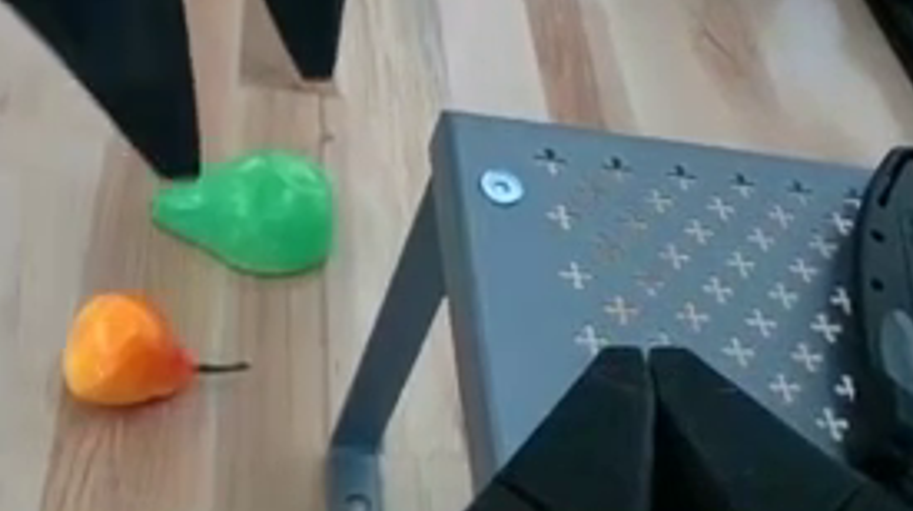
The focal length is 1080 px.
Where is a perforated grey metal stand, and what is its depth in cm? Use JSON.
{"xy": [599, 237], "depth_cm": 22.6}
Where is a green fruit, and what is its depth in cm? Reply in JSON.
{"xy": [247, 214], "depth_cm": 35.9}
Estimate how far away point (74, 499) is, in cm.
29.0
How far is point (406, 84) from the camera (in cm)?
45.6
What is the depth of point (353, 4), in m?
0.482
